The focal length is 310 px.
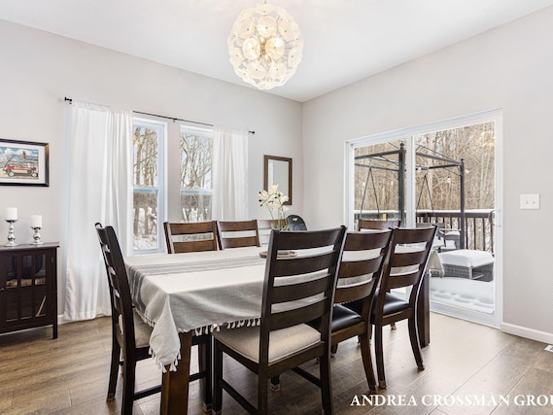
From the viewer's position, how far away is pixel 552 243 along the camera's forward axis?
2.62 metres

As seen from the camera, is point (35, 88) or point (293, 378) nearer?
point (293, 378)

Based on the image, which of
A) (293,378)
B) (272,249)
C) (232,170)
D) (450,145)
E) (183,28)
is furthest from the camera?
(232,170)

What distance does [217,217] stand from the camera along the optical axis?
3.92m

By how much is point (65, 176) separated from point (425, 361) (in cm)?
352

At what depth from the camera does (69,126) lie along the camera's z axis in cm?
304

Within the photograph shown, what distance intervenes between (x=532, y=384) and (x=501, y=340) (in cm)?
74

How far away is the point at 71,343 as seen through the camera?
100 inches

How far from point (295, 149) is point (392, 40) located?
2.10m

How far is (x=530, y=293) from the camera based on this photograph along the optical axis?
274cm

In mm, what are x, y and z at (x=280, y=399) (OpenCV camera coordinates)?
(21, 1098, 1791)

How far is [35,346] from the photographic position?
8.14 ft

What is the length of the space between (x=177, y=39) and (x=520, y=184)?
11.3 feet

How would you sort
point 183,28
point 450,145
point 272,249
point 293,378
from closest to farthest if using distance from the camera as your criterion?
point 272,249
point 293,378
point 183,28
point 450,145

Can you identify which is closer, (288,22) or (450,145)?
(288,22)

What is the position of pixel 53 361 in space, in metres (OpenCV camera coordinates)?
(-1.62, 1.11, 2.24)

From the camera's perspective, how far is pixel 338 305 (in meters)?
2.09

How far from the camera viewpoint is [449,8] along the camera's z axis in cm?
262

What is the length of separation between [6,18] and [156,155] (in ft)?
5.64

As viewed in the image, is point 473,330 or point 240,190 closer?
point 473,330

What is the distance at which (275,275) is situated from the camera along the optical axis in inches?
51.3

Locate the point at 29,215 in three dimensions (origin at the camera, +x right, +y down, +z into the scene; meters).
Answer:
(-2.29, 0.07, 2.86)

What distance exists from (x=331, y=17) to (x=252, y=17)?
970 mm
